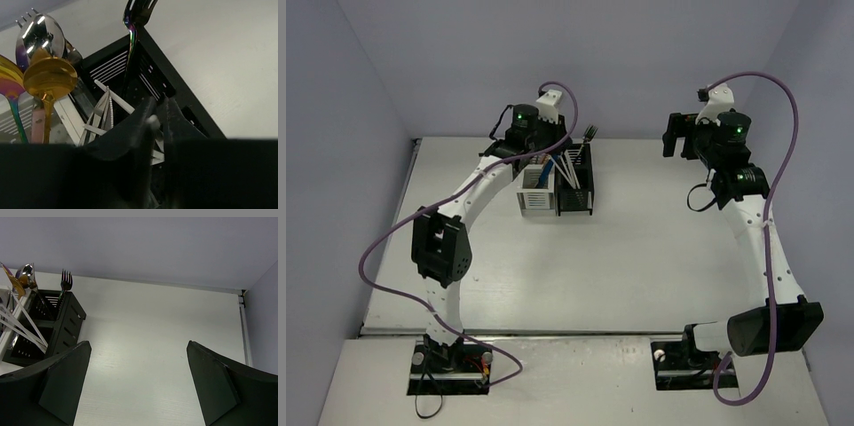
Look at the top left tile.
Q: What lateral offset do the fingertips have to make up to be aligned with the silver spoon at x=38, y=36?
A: left by 4.1 inches
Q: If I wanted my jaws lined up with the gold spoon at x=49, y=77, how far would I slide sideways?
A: left by 3.5 inches
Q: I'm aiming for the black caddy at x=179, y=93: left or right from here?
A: right
